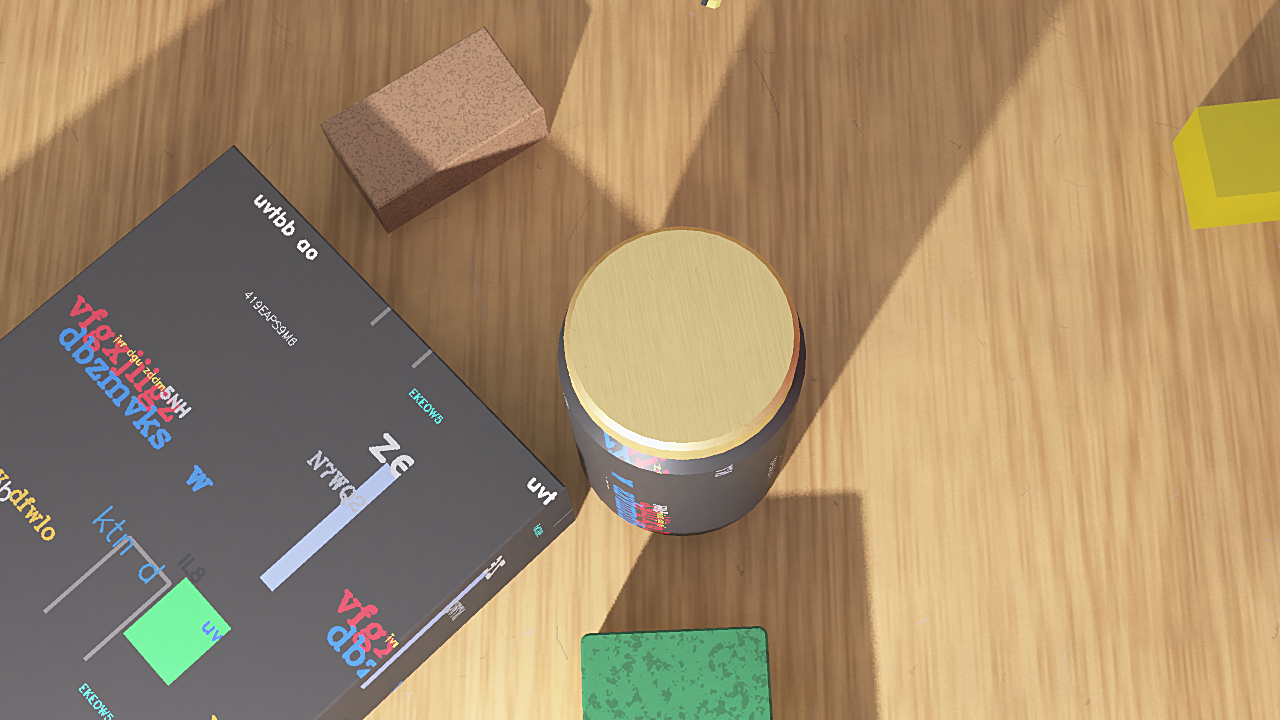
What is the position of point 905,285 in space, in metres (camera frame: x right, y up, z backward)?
(0.105, 0.029, -0.650)

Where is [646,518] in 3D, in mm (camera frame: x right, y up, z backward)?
(2, -57, -596)

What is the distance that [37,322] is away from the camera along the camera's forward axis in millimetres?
593

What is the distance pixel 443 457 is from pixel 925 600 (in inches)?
7.37

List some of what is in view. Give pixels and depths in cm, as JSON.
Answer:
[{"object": "box", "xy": [436, 129], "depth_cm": 64.5}]

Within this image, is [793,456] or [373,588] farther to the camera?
[793,456]

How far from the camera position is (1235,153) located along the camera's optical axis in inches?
24.76

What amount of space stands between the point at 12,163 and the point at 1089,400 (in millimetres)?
442

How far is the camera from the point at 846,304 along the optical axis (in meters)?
0.649

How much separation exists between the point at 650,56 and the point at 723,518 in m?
0.202

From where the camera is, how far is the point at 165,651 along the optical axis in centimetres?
55.7

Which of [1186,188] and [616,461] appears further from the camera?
[1186,188]

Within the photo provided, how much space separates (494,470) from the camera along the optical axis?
1.881 feet

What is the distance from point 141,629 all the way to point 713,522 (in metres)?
0.203

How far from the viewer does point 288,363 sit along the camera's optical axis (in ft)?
1.924

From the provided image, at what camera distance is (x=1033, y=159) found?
2.182ft

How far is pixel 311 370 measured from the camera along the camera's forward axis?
0.586 metres

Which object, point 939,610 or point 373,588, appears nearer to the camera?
point 373,588
